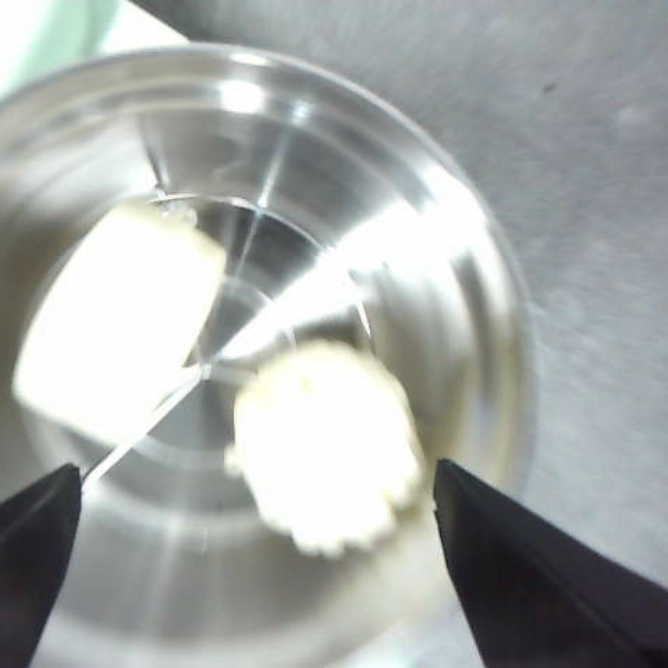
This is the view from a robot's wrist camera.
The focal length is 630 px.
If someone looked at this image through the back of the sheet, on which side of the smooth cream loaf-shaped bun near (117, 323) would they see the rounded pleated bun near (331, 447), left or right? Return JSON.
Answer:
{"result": "left"}
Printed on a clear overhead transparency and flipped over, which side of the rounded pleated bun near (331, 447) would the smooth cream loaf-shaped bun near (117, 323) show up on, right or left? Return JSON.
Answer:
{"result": "right"}
